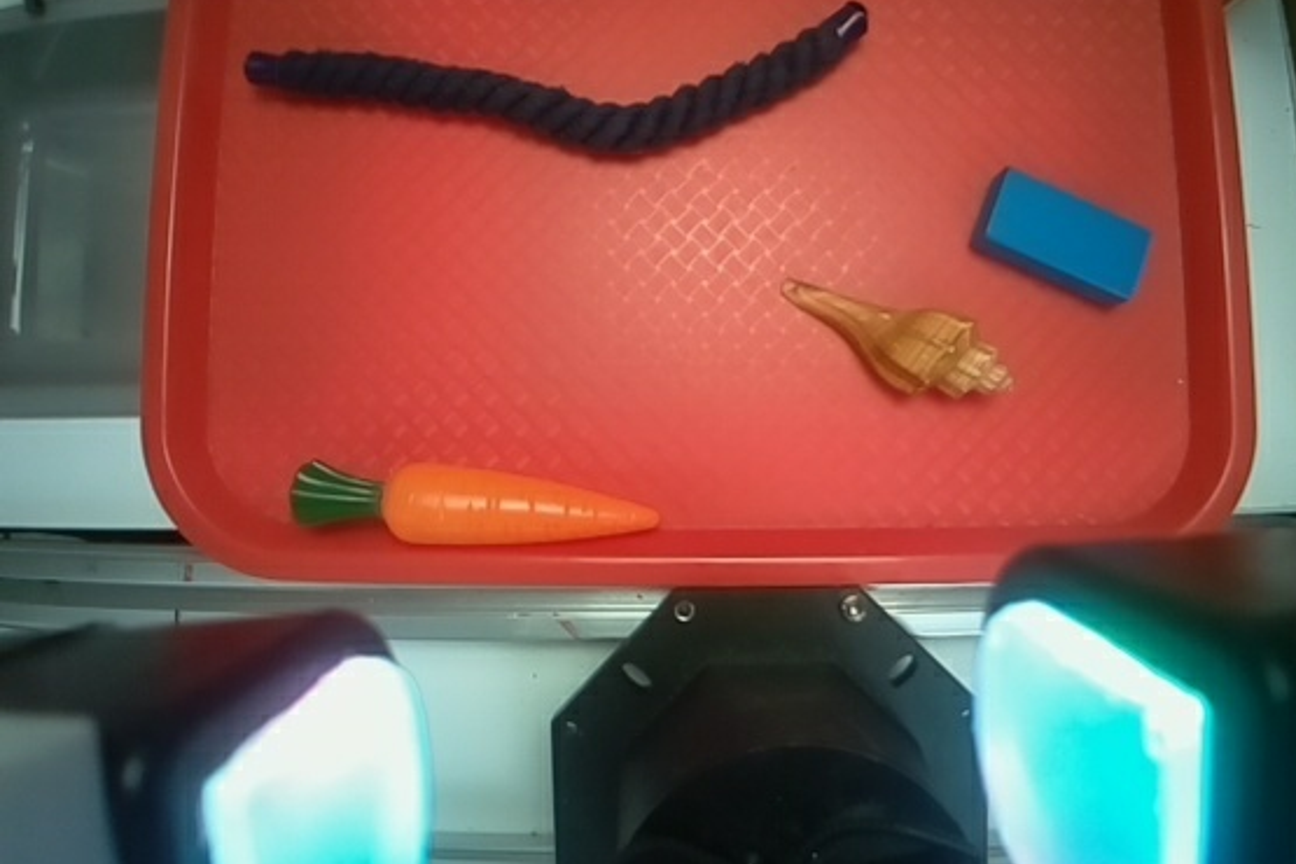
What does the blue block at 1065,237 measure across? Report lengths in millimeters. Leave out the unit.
32
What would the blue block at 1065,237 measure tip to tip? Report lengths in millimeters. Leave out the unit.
64
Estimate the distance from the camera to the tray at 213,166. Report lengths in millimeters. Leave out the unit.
284
